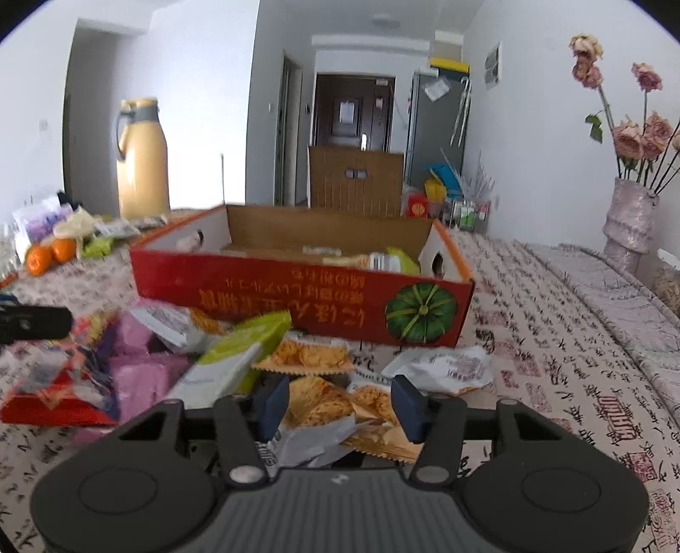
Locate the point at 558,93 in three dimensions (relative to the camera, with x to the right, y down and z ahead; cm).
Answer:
(91.2, -89.7, 86.0)

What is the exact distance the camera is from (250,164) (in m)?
2.664

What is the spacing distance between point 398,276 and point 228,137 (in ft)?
9.402

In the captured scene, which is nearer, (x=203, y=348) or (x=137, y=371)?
(x=137, y=371)

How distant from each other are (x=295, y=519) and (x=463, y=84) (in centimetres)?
331.7

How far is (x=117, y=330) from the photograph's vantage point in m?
0.214

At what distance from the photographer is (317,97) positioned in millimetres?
3996

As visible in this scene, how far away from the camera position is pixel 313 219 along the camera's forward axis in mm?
450

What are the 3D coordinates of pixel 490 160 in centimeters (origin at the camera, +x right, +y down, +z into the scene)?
(103.5, -101.7, 184.8)

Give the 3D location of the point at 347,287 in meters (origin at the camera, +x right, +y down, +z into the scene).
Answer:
(0.005, -0.015, 0.246)

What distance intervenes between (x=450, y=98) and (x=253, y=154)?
6.394 ft

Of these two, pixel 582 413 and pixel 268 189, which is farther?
pixel 268 189

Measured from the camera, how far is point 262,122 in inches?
106.07

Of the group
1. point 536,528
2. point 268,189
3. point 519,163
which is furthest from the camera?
point 268,189

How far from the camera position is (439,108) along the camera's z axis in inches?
96.73

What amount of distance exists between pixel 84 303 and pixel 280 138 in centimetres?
363.3

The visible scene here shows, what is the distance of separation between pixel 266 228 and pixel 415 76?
2913 mm

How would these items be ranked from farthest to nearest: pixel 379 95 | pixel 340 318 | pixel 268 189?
pixel 379 95
pixel 268 189
pixel 340 318

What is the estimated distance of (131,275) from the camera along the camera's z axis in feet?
1.188

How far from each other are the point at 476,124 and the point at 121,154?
260.2 centimetres

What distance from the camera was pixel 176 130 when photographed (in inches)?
95.05

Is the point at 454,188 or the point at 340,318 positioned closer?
the point at 340,318

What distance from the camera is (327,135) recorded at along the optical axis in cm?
426.9
